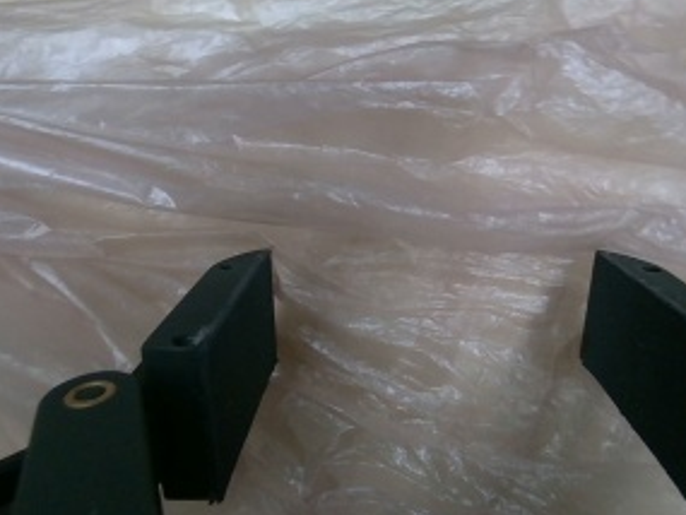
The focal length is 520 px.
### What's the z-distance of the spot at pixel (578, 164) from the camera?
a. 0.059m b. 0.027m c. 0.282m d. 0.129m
d.

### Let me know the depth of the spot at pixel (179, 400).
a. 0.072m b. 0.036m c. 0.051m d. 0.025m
a.

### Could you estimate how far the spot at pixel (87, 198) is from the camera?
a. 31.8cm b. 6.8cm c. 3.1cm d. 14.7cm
d.

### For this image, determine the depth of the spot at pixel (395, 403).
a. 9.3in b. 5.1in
b.

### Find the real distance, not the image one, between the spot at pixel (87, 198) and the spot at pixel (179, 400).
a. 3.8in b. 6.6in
a.

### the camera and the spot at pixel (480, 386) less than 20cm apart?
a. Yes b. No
a.

